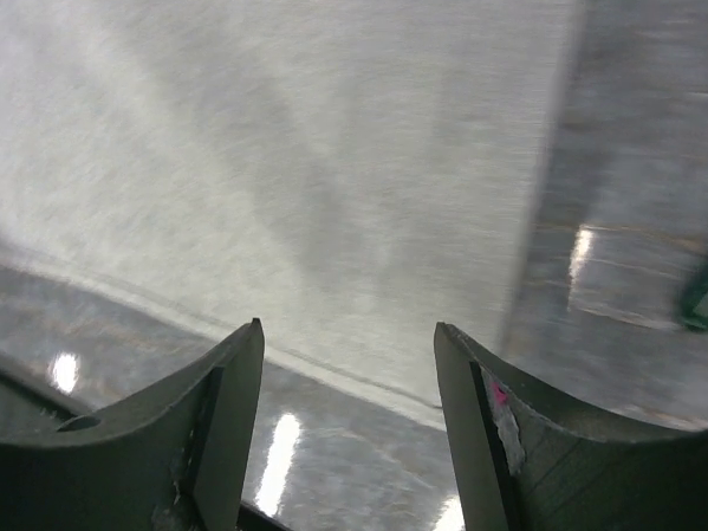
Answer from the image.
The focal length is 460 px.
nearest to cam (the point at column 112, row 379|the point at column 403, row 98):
The point at column 403, row 98
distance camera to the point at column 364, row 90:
191 mm
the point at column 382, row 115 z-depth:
191 mm
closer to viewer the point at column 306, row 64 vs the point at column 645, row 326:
The point at column 645, row 326
